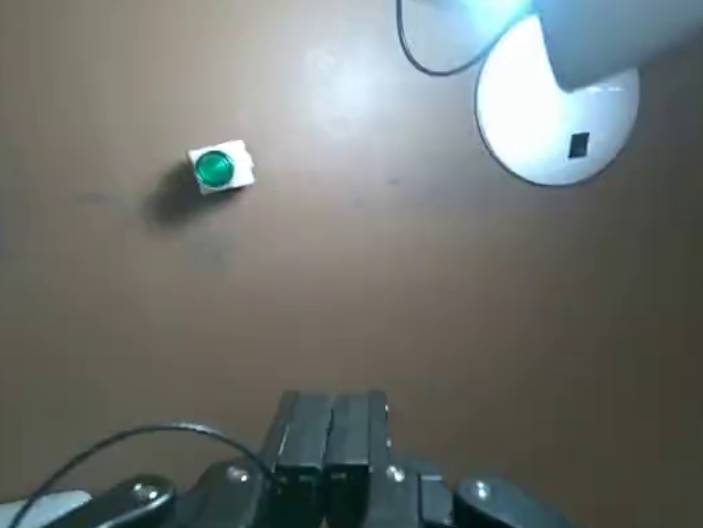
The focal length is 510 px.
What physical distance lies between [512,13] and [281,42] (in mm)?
183

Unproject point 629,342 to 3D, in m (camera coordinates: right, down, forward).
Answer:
(0.263, 0.074, 0.473)

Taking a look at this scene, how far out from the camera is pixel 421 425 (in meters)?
0.47

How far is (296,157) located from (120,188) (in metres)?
0.14

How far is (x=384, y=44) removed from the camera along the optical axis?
1.281 ft

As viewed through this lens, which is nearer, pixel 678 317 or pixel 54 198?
pixel 54 198

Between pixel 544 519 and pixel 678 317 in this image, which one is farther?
pixel 678 317

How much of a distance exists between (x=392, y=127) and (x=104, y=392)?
320mm

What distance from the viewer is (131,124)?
1.257 feet

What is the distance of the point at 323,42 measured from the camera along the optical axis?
0.39 m

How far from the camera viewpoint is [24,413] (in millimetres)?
422

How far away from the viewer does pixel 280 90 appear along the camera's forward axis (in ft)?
1.28

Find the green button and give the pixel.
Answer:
[220,169]

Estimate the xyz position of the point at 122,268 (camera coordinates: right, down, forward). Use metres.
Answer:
(-0.180, 0.003, 0.406)

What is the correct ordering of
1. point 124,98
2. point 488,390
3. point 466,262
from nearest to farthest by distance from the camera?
point 124,98 → point 466,262 → point 488,390

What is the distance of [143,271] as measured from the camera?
40.8cm

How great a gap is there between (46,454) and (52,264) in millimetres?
163

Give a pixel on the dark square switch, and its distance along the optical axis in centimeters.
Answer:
[579,145], 39.4 centimeters

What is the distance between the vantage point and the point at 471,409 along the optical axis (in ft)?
1.54
